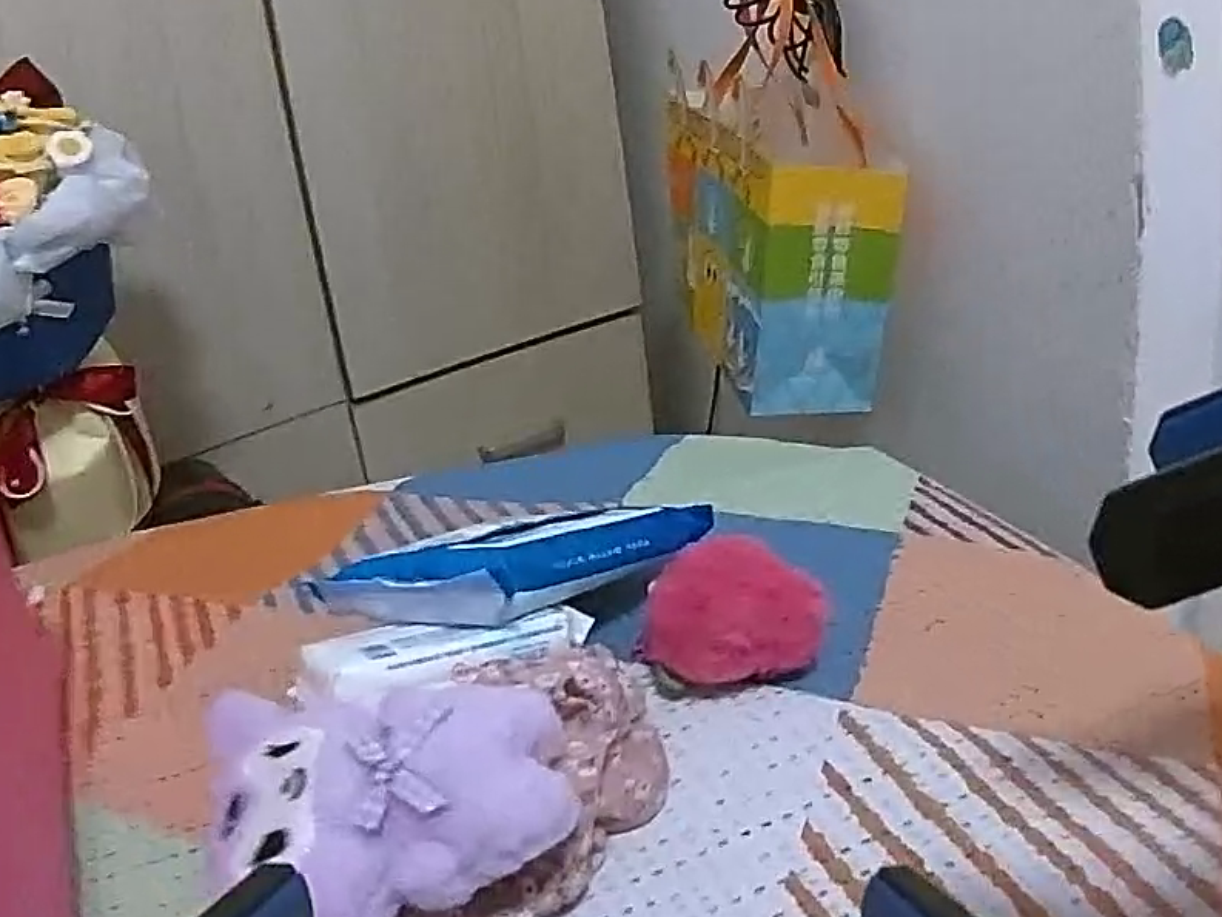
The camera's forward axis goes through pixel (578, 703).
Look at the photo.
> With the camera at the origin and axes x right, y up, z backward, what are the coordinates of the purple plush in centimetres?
(-4.2, -4.0, -26.4)
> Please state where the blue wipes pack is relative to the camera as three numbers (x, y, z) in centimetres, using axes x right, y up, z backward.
(-1.7, 1.7, -34.3)
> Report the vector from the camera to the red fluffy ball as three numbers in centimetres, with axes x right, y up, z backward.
(4.9, 0.3, -35.2)
